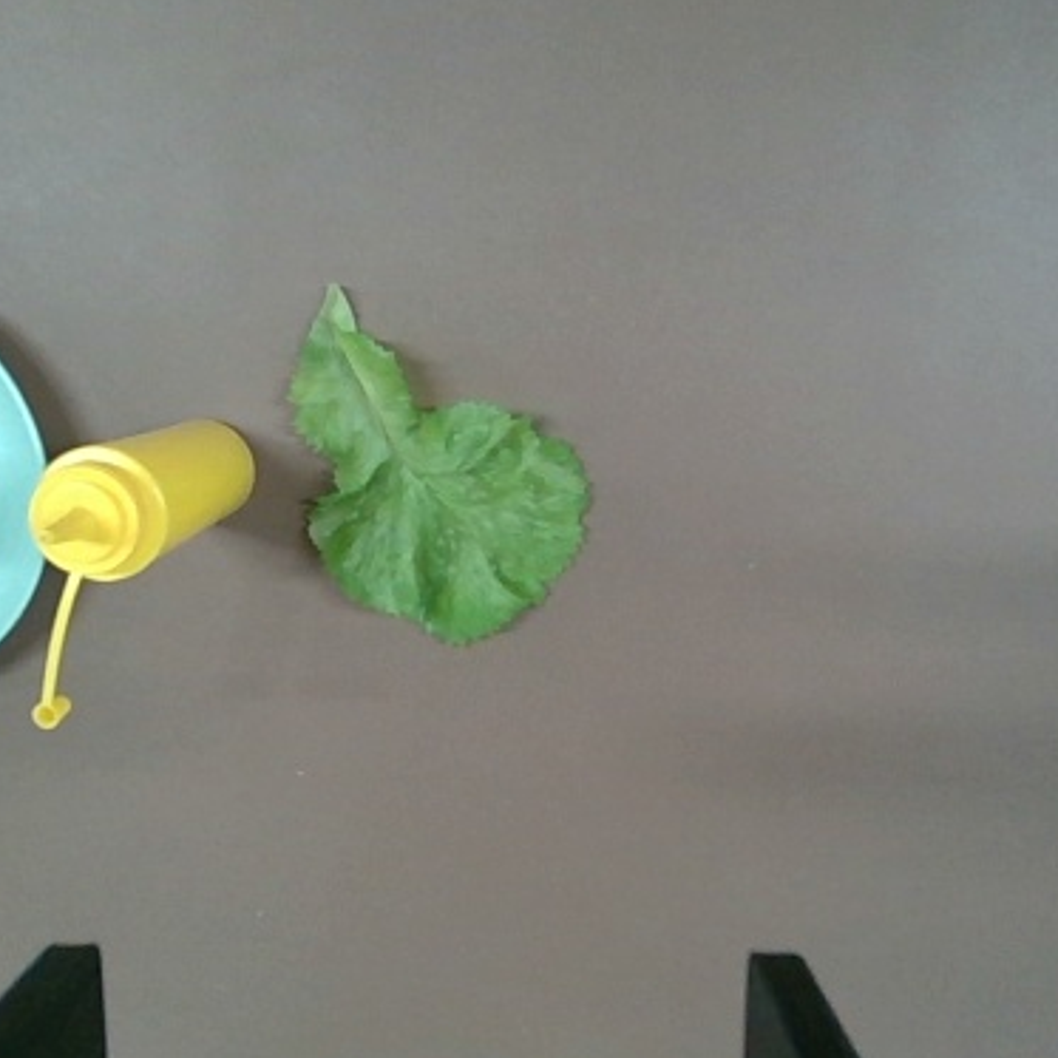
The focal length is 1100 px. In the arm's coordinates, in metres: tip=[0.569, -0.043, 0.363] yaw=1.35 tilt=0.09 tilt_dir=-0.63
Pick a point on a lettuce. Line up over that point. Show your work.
Lettuce: at (438, 494)
Going straight down, the gripper lands at: (503, 551)
Error right in the picture ≈ -0.030 m
Error up in the picture ≈ 0.027 m
Picture right, in the arm's axes = (cos(yaw), sin(yaw)) = (cos(1.35), sin(1.35)) = (0.219, 0.976)
Picture up, in the arm's axes = (-sin(yaw), cos(yaw)) = (-0.976, 0.219)
Move = error right · picture right + error up · picture up = -0.030 · (0.219, 0.976) + 0.027 · (-0.976, 0.219) = (-0.033, -0.023) m
Goal = tip + move = (0.569, -0.043) + (-0.033, -0.023) = (0.536, -0.066) m
Distance to move = √((-0.033)² + (-0.023)²) = 0.040 m
Lined up to begin with (within 0.02 m)? 0.040 ≥ 0.02, so no
